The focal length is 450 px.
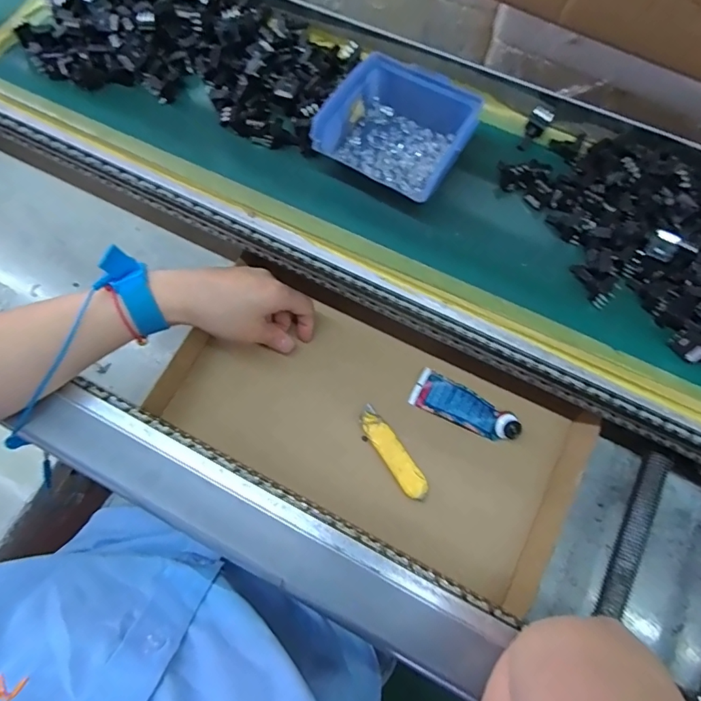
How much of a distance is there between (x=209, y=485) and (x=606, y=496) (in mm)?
342

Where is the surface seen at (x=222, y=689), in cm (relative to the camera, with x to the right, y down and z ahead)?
(-6.9, 18.2, 24.3)

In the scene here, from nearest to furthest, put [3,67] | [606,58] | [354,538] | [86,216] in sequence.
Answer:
[354,538]
[606,58]
[3,67]
[86,216]

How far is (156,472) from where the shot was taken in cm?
31.0

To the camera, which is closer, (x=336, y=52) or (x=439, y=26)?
(x=336, y=52)

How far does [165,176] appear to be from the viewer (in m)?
0.38

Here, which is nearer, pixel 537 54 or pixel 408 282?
pixel 408 282

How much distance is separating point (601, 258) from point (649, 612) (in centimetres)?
29.9

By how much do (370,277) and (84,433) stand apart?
23.8cm

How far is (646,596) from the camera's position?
1.274 ft

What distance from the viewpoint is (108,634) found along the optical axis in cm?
24.9

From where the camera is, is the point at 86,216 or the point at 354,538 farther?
the point at 86,216

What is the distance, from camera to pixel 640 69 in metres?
0.38

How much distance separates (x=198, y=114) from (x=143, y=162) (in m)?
0.07

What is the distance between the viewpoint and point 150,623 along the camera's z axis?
0.27 m

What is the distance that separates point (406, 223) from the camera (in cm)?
36.1

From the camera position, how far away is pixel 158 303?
13.15 inches

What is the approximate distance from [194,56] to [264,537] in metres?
0.41

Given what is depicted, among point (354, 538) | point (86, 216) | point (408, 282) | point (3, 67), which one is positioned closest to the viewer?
point (354, 538)

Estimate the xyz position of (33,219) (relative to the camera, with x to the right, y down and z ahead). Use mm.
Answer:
(-364, -150, 519)

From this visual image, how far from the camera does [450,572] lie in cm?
37.7

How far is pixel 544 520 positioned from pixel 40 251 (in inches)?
23.52

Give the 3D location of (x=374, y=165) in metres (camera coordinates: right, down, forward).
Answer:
(0.020, -0.151, 0.371)
